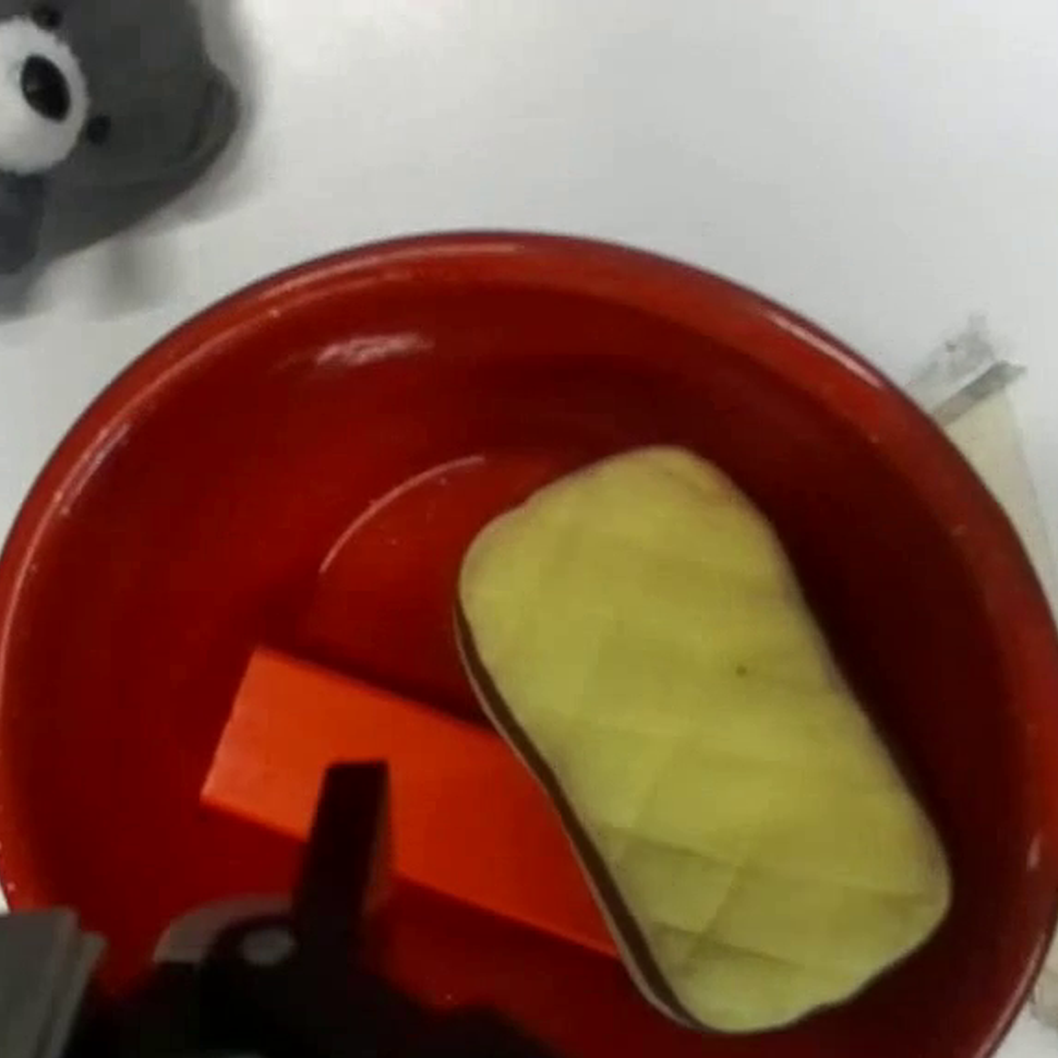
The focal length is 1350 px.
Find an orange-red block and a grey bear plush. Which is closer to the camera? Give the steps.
Orange-red block: pixel (490, 833), depth ~ 22.8 cm
Grey bear plush: pixel (34, 128), depth ~ 18.9 cm
Depths: 18.9 < 22.8
Closer to the camera: grey bear plush
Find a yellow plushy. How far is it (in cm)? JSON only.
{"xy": [698, 737], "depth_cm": 18.8}
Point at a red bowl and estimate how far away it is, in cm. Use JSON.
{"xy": [545, 279], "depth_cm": 17.7}
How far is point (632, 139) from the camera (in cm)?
21.5
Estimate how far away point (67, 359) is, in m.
0.241
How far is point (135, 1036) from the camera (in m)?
0.112
